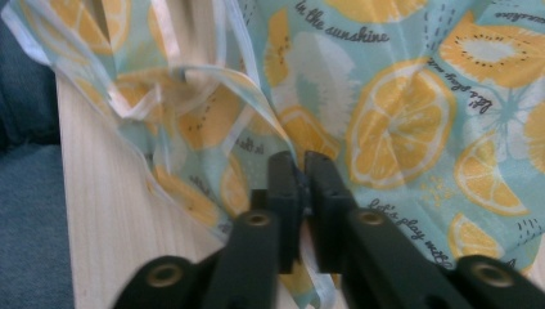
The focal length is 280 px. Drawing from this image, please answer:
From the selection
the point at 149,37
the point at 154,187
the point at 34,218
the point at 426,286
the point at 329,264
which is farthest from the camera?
the point at 34,218

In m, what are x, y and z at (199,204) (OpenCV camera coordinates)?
(-0.031, 0.021, 0.119)

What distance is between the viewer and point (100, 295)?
11.9 cm

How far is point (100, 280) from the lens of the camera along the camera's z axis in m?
0.120

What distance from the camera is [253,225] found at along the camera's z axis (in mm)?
67

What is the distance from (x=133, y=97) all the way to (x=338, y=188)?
102mm

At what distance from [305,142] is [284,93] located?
0.024m

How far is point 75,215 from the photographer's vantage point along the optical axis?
124mm

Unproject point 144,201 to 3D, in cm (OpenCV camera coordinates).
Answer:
(-5.8, 2.1, 12.7)

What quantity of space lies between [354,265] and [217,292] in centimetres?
3.4

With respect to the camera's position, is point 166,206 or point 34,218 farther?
point 34,218

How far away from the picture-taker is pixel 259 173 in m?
0.121

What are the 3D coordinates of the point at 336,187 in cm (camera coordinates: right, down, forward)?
(1.9, 0.9, 8.1)

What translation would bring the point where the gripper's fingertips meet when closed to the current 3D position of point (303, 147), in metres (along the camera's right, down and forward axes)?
(0.006, -0.012, 0.016)

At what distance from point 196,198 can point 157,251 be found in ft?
0.113

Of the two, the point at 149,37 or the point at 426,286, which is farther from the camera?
the point at 149,37

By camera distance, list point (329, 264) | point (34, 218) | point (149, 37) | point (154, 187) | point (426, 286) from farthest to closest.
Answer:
point (34, 218)
point (149, 37)
point (154, 187)
point (329, 264)
point (426, 286)

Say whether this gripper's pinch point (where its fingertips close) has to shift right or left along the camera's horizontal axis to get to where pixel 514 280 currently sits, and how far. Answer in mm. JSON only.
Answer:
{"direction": "right", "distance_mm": 37}

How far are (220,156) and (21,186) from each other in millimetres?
167

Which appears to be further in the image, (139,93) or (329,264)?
(139,93)

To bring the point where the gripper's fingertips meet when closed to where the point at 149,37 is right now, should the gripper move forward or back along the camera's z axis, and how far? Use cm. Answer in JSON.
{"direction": "forward", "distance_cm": 2.4}

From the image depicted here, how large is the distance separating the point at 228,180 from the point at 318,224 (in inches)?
2.24

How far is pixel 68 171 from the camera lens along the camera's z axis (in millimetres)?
128

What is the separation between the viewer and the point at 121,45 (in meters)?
0.131

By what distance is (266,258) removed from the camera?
2.26 inches

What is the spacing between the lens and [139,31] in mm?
134

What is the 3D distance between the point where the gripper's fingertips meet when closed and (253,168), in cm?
2.0
